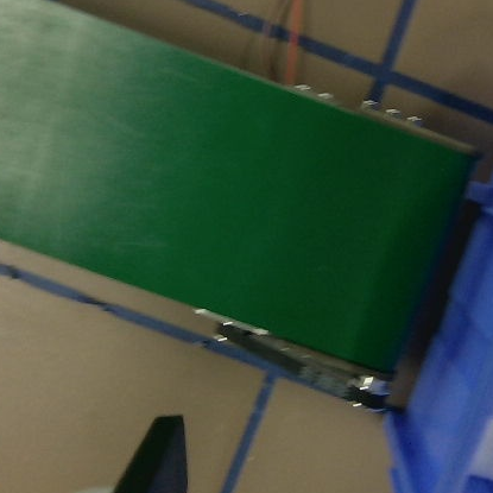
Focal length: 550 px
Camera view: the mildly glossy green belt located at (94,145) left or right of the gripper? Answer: left
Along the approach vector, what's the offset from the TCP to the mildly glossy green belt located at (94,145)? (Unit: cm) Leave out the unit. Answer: 18.2
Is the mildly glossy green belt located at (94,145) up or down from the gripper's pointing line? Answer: up
